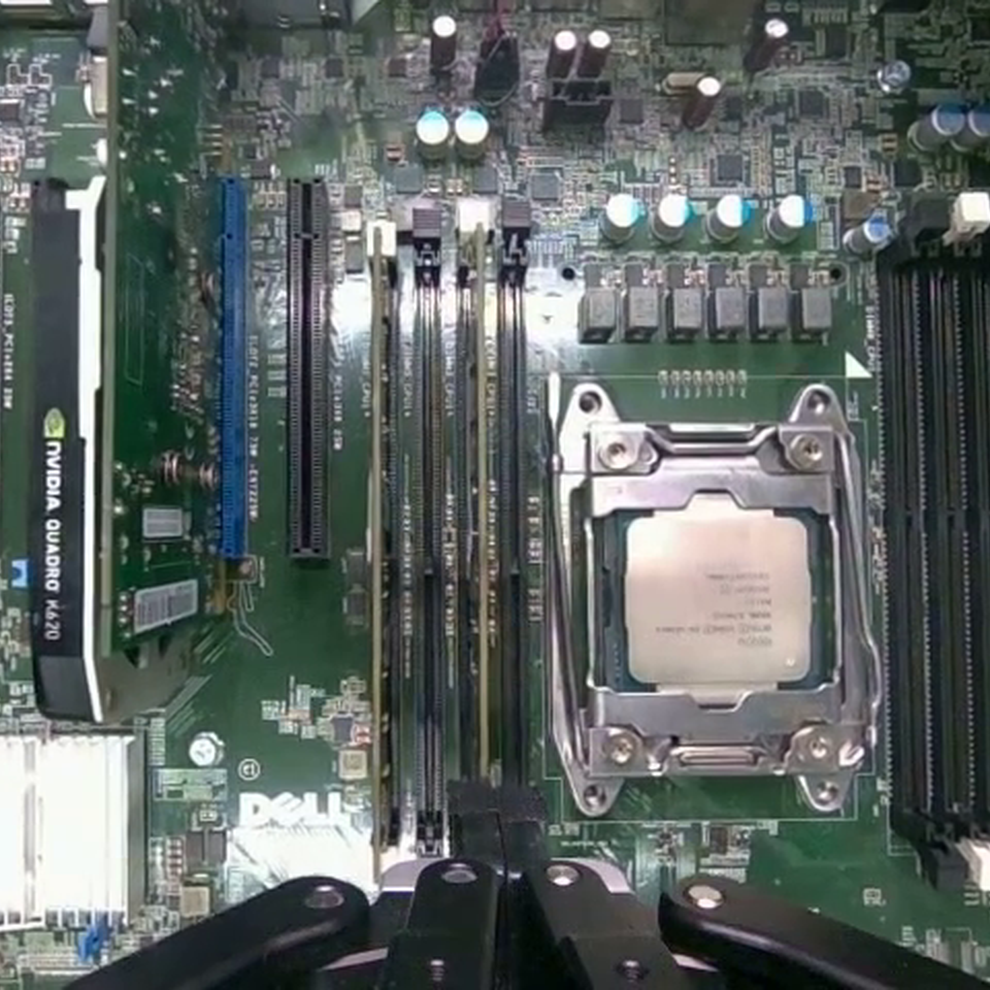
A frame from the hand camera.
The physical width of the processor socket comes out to 43 mm.
